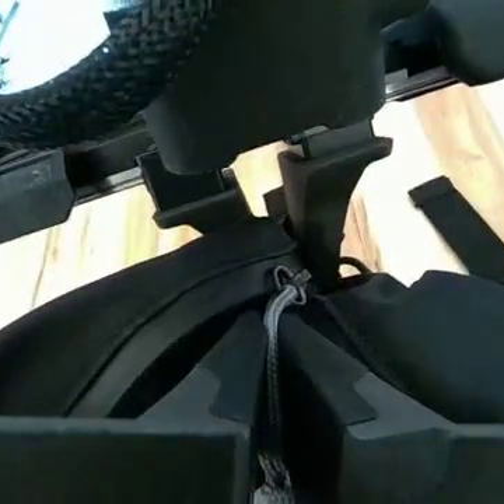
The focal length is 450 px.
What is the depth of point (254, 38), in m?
0.081
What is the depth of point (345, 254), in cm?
30.6
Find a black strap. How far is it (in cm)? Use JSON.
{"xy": [476, 244], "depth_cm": 27.1}
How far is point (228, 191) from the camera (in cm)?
14.8
